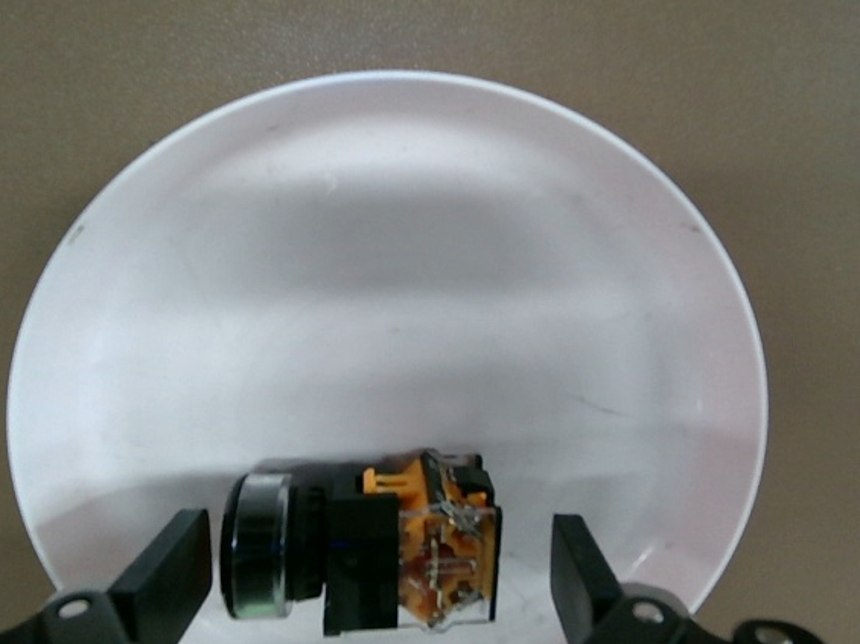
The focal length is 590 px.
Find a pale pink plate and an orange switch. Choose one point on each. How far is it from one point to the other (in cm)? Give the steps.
Pale pink plate: pixel (393, 283), depth ~ 14.9 cm
Orange switch: pixel (369, 557), depth ~ 14.0 cm
Gap across the image ~ 6.6 cm
Depth gap = 14.9 - 14.0 = 0.9 cm
Total distance = sqrt(gap across the image**2 + depth gap**2) = sqrt(6.6**2 + 0.9**2) = 6.7 cm
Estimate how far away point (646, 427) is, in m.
0.16
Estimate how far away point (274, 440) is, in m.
0.16
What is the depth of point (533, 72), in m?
0.14
